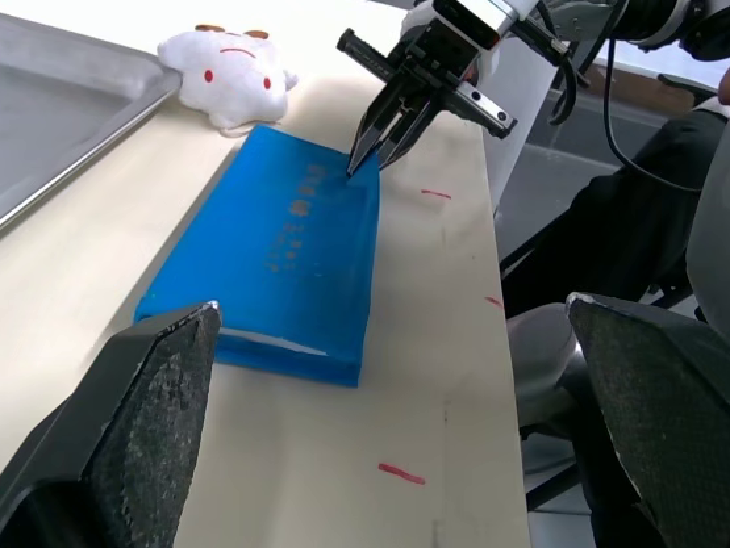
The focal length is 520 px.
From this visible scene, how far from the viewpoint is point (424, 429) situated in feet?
0.635

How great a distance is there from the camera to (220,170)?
29.7 cm

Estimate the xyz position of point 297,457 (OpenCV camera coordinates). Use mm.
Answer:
(-23, 62, 175)

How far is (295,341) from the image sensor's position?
0.193m

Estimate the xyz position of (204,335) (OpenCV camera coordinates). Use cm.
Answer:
(-2.8, 1.1, 9.1)

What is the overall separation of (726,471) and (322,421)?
139 mm

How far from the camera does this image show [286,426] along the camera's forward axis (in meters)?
0.182

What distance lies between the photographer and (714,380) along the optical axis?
0.068 meters

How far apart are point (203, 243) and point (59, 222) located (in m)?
0.073

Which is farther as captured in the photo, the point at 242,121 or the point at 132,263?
the point at 242,121

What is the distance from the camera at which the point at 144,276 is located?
21.8 centimetres

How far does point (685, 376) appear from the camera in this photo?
71 mm

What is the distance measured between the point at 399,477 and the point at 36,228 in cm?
19.3

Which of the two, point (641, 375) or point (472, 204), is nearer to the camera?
point (641, 375)

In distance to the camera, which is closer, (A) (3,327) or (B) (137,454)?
(B) (137,454)

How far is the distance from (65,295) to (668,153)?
90.9 centimetres

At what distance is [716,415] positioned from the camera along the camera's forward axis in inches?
2.60

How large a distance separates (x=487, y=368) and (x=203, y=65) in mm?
253

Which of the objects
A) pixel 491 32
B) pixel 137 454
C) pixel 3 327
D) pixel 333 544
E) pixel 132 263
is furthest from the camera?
pixel 491 32

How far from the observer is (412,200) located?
31.6 centimetres

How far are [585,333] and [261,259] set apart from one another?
0.156 meters

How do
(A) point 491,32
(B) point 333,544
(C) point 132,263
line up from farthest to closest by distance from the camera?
(A) point 491,32
(C) point 132,263
(B) point 333,544

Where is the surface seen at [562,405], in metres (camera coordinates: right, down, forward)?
(0.149, 0.099, 0.395)
